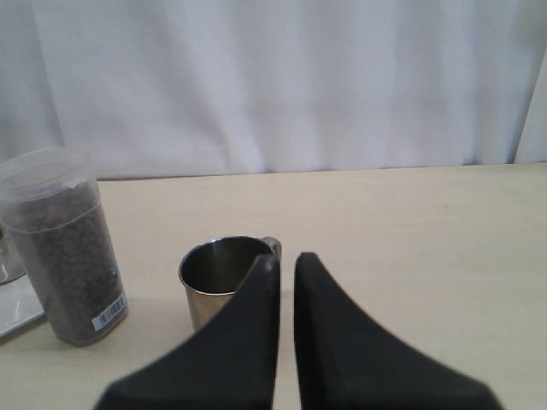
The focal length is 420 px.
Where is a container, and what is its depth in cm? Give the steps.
Position in the image: (67, 247)
Opposite edges: (36, 152), (84, 346)
Size in pixels = √((84 − 36)² + (346 − 152)²) = 200 px
Actual size ≈ 18.4 cm
Distance = focal length × actual size / size in pixels = 420 × 18.4 / 200 = 38.6 cm
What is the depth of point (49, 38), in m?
0.626
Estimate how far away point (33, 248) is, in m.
0.353
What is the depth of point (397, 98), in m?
0.607
